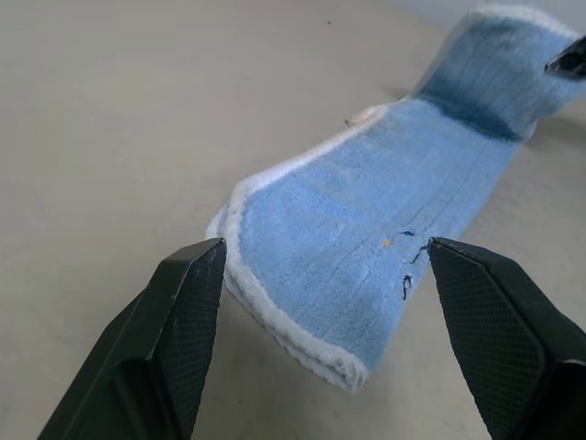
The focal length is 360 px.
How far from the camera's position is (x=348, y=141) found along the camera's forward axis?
0.252 metres

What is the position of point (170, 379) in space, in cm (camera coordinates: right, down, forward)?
(-2.1, 2.8, 6.3)

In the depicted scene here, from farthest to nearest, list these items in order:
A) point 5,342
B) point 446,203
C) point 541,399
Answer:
point 446,203
point 5,342
point 541,399

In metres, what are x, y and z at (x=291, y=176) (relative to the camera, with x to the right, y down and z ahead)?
(-0.001, -0.026, 0.211)

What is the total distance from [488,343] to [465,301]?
0.012 meters

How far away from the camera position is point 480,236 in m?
0.233

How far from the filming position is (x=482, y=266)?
3.05 inches

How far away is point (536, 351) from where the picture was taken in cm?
6.0

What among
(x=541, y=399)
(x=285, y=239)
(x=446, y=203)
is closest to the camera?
(x=541, y=399)

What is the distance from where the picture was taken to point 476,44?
0.283 m

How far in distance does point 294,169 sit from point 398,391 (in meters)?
0.130

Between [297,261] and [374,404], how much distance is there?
0.219 ft

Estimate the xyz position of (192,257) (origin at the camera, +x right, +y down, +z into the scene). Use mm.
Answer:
(-23, 8, 82)

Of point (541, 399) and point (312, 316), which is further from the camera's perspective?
point (312, 316)

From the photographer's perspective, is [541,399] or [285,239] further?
[285,239]

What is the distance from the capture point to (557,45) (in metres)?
0.266

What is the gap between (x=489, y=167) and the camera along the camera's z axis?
0.285m

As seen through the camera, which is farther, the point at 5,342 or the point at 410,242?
the point at 410,242

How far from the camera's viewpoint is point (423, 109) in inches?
12.43

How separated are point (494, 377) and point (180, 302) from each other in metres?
0.064

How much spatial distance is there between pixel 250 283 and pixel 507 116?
0.901ft

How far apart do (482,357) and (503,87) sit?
28.6 centimetres

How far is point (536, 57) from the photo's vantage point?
0.272m
